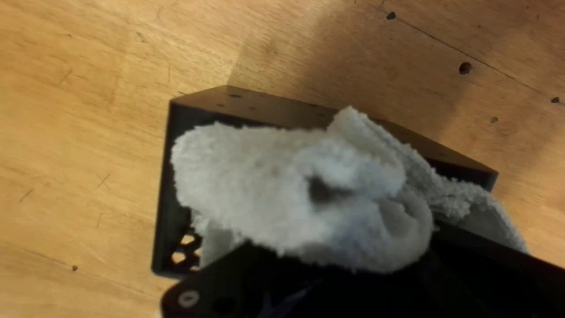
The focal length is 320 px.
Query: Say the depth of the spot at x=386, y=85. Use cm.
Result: around 24.9 cm
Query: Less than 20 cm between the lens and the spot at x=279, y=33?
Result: no
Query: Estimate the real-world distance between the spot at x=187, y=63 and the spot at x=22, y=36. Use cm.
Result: around 12.1 cm
